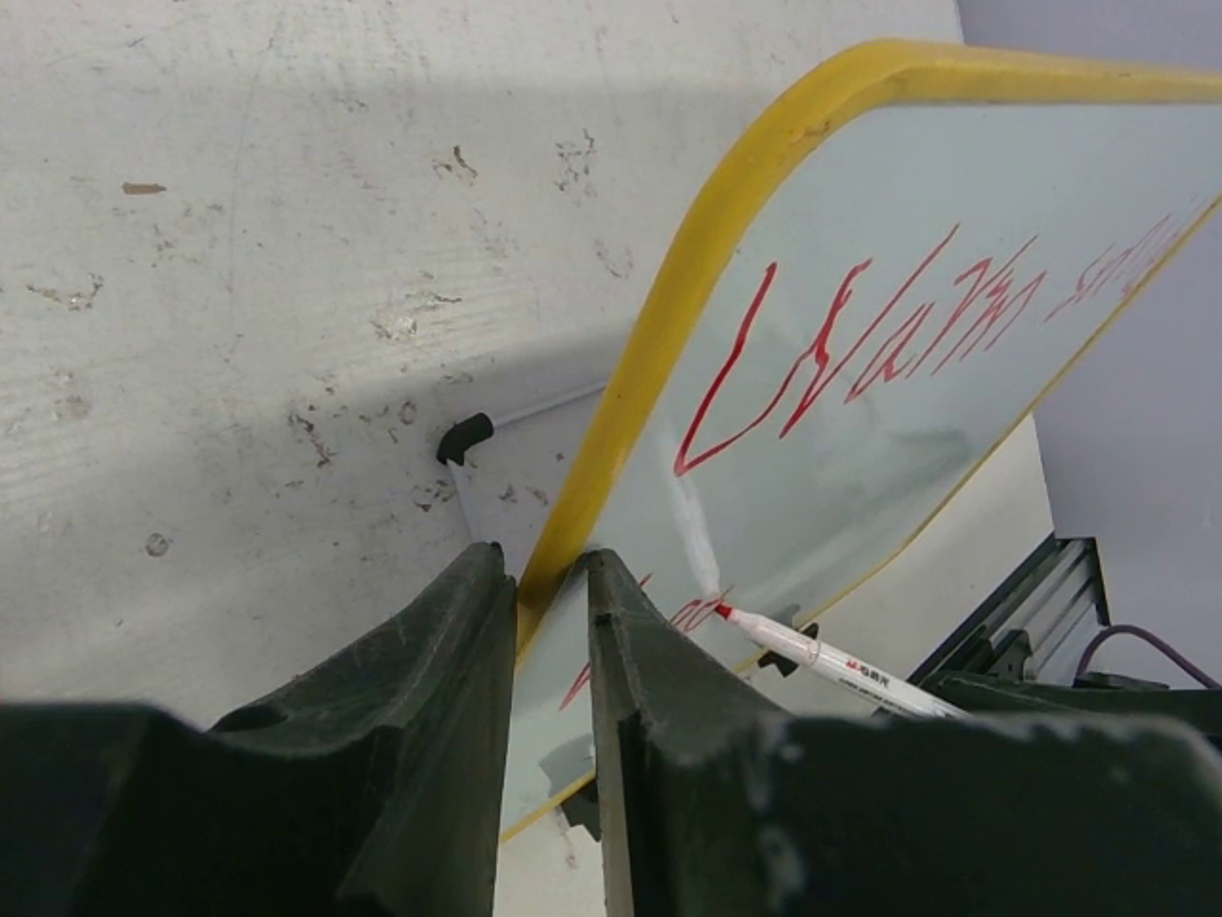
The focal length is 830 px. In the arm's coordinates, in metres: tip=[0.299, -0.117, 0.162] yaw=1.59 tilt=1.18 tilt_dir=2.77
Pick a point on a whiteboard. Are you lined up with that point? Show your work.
Whiteboard: at (919, 253)
Going straight down, the gripper lands at: (545, 563)
Gap right in the image: about 0.045 m
Gap up in the image: about 0.056 m
Image right, in the arm's axes = (cos(yaw), sin(yaw)) = (cos(1.59), sin(1.59)) = (-0.019, 1.000)
Image up, in the arm's axes = (-sin(yaw), cos(yaw)) = (-1.000, -0.019)
Move = gap right * image right + gap up * image up = 0.045 * (-0.019, 1.000) + 0.056 * (-1.000, -0.019) = (-0.057, 0.044) m
Goal = tip + move = (0.299, -0.117) + (-0.057, 0.044) = (0.242, -0.073) m
Length of the move = sqrt((-0.057)^2 + 0.044^2) = 0.072 m
Lined up (within 0.02 m)? 0.072 >= 0.02, so no
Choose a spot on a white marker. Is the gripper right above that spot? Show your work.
White marker: at (890, 692)
Going straight down, the gripper lands at: (545, 563)
Gap right in the image: about 0.153 m
Gap up in the image: about -0.036 m
Image right, in the arm's axes = (cos(yaw), sin(yaw)) = (cos(1.59), sin(1.59)) = (-0.019, 1.000)
Image up, in the arm's axes = (-sin(yaw), cos(yaw)) = (-1.000, -0.019)
Move = gap right * image right + gap up * image up = 0.153 * (-0.019, 1.000) + (-0.036) * (-1.000, -0.019) = (0.033, 0.154) m
Goal = tip + move = (0.299, -0.117) + (0.033, 0.154) = (0.332, 0.037) m
Length of the move = sqrt(0.033^2 + 0.154^2) = 0.157 m
Lined up (within 0.02 m)? 0.157 >= 0.02, so no
